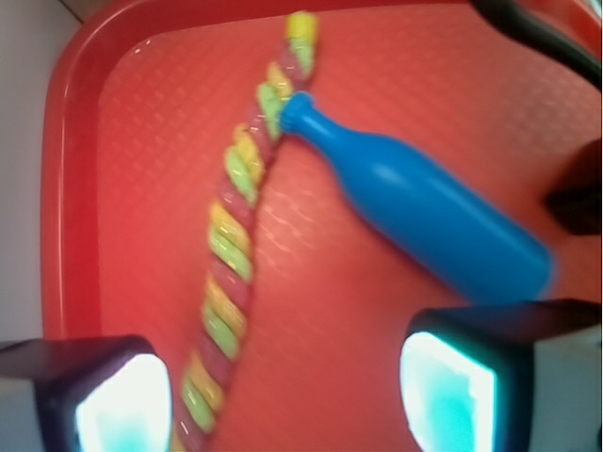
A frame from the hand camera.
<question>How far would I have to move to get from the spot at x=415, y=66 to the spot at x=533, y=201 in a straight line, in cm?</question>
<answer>About 8.5 cm, straight-line.</answer>
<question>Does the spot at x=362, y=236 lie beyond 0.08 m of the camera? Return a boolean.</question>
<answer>True</answer>
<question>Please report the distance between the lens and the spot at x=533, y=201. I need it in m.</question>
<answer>Roughly 0.138 m from the viewpoint.</answer>
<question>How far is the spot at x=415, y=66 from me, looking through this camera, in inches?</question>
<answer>The spot at x=415, y=66 sits about 5.7 in away.</answer>
